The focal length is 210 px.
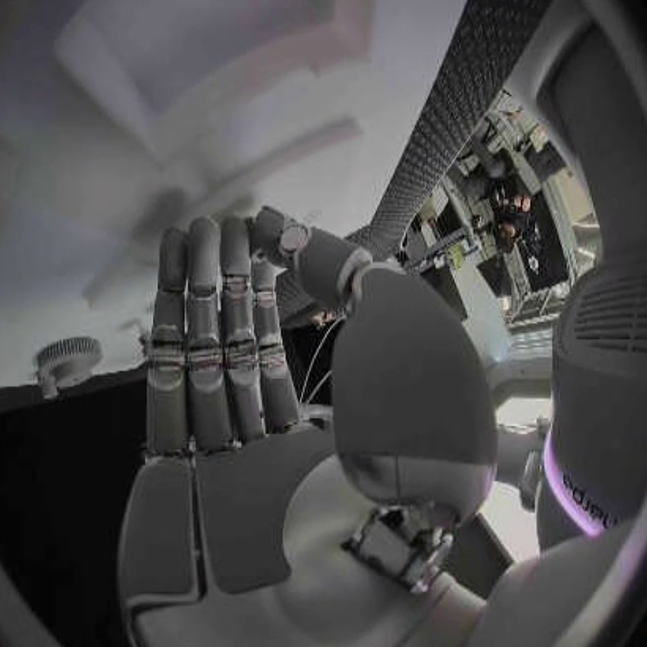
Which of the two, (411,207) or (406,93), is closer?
(406,93)

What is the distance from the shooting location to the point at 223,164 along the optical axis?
0.07 meters

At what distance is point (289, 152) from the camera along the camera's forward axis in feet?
0.27

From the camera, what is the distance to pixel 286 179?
0.319 feet

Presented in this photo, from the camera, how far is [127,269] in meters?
0.08

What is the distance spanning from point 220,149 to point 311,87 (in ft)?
0.13

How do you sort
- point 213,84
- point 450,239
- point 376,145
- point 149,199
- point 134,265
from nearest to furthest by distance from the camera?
point 213,84, point 149,199, point 134,265, point 376,145, point 450,239

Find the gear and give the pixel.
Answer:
(70,359)

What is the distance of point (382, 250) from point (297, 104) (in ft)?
1.35

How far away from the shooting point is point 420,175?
0.20 metres

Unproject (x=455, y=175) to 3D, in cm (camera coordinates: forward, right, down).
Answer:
(173.7, 138.1, -117.2)

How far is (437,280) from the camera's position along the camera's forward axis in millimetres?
1173

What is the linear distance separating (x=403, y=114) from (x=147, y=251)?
154mm

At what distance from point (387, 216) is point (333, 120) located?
0.21 metres

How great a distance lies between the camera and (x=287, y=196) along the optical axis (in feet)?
0.37

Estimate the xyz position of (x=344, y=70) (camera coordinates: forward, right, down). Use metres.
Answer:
(0.057, 0.010, -0.076)

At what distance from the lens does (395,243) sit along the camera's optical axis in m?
0.45

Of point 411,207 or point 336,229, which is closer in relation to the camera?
point 336,229
